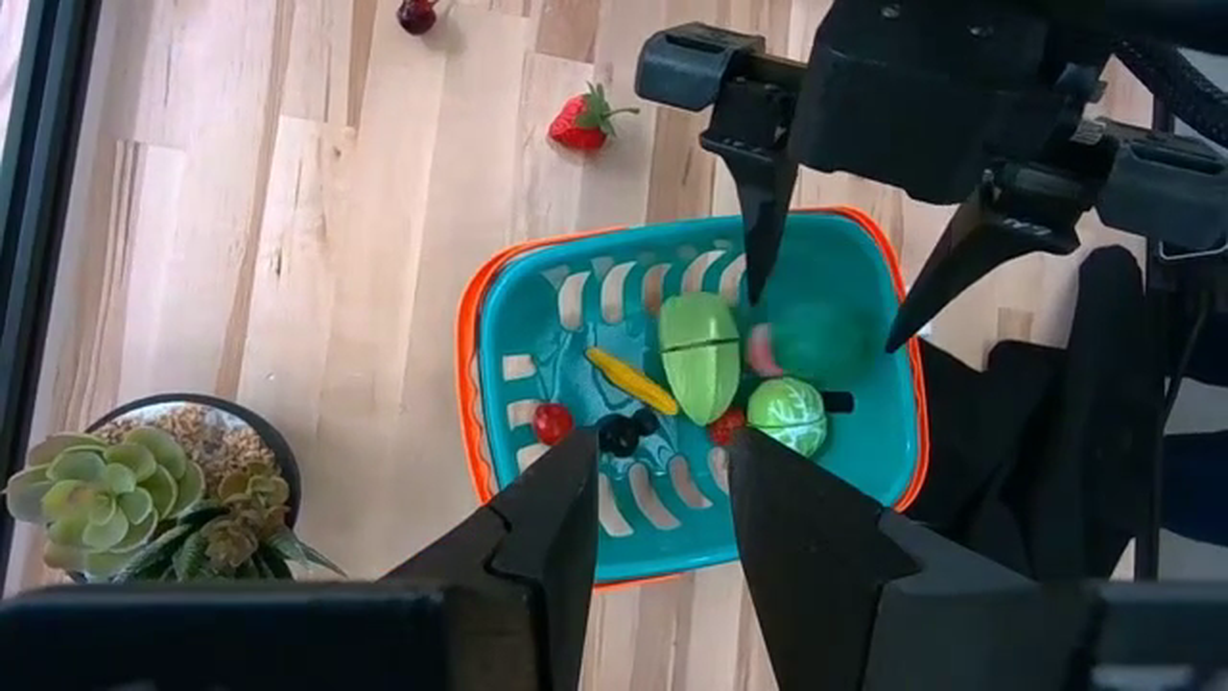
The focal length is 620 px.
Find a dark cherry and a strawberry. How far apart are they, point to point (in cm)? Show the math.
Dark cherry: at (616, 428), depth ≈ 37.6 cm
Strawberry: at (582, 127), depth ≈ 36.7 cm
Offset across the image ≈ 18.0 cm
Depth offset = 37.6 - 36.7 = 0.9 cm
Distance = √(offset across the image² + depth offset²) = √(18.0² + 0.9²) = 18.0 cm
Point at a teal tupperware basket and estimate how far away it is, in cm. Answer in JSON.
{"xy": [662, 509], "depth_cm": 36.4}
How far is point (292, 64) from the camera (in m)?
0.359
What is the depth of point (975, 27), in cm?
13.9
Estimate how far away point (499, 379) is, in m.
0.292
